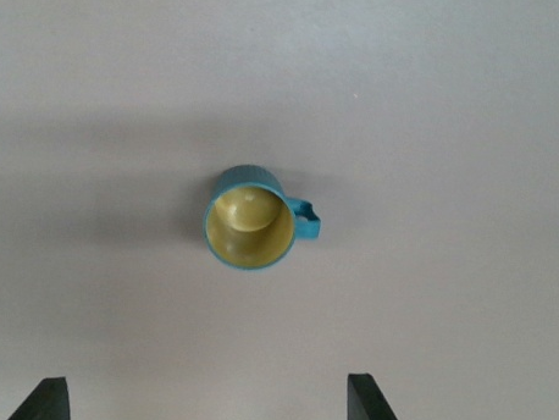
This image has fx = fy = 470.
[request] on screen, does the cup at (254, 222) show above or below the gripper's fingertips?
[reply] Above.
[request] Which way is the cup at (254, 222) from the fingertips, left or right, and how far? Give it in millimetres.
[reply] 29 mm right.
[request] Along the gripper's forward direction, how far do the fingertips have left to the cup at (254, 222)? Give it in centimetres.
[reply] Approx. 32.9 cm.
